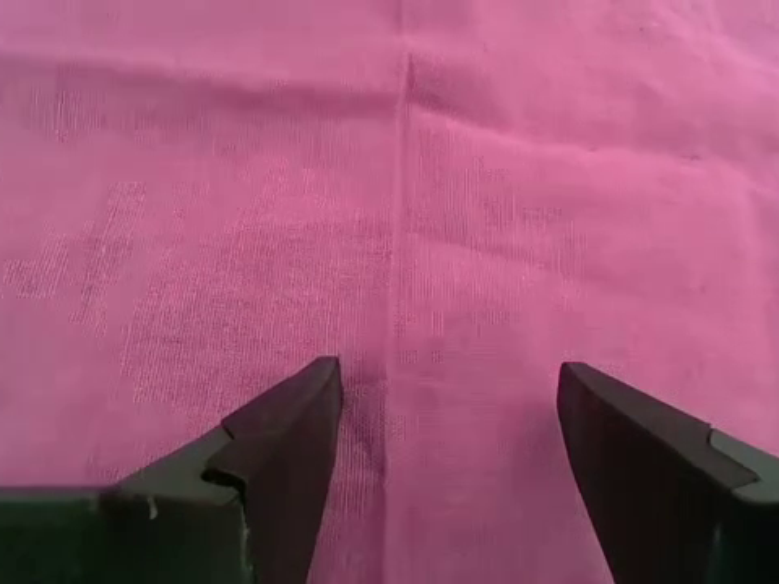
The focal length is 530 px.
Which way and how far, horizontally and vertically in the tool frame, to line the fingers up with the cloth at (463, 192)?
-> Right: 0.6 centimetres / up: 3.3 centimetres.
